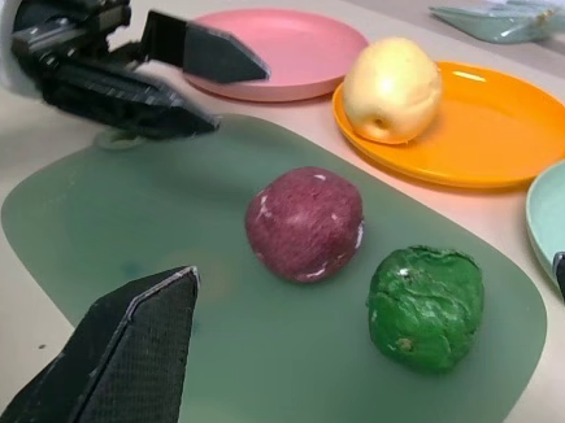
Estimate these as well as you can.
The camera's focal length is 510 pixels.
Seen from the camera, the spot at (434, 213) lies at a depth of 32.9 cm.
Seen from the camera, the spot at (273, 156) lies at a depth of 37.8 cm.
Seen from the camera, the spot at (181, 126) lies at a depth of 25.7 cm.
